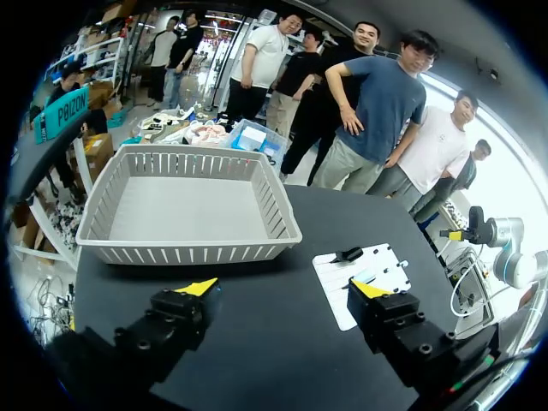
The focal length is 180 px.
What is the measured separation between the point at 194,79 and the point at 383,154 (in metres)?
3.896

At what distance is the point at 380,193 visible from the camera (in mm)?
1277

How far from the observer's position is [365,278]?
11.72 inches

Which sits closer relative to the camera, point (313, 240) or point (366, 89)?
point (313, 240)

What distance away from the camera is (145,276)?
199 mm

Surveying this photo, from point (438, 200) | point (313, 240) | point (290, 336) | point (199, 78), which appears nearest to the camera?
point (290, 336)

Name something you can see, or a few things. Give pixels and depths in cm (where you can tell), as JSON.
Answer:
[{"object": "basket", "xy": [185, 252], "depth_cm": 20.5}, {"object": "board", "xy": [377, 276]}]

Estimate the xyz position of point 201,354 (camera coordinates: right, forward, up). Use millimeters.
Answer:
(-111, 165, -182)

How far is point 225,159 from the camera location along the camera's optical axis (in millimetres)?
375

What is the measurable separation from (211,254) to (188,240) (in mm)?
74

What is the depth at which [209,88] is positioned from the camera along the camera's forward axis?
282.2 centimetres

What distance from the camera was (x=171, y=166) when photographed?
32.9cm

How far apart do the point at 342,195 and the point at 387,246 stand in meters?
0.225

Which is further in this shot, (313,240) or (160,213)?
(313,240)

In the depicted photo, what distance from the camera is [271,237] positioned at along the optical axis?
0.340 meters

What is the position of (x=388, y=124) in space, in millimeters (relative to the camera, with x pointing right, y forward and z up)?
(543, 764, 485)

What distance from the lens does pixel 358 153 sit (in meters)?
0.912

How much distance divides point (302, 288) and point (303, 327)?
0.073 metres
